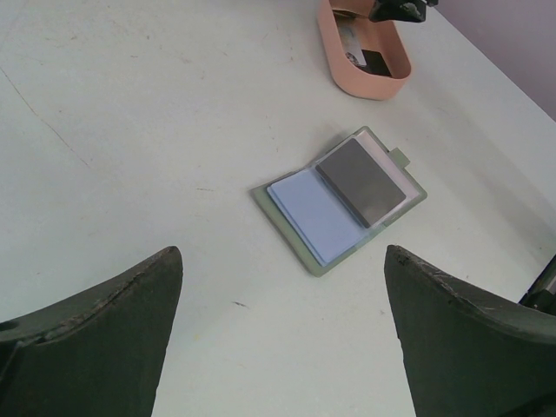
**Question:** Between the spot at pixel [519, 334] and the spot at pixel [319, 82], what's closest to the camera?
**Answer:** spot at pixel [519, 334]

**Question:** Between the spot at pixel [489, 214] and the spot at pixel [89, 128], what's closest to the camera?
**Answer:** spot at pixel [89, 128]

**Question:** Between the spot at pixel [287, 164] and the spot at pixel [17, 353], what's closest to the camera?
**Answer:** spot at pixel [17, 353]

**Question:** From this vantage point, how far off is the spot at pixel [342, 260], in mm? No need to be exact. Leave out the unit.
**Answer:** 358

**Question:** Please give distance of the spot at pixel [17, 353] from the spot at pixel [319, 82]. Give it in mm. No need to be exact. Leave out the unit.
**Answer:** 471

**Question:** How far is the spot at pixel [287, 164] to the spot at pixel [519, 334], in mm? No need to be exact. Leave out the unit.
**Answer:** 345

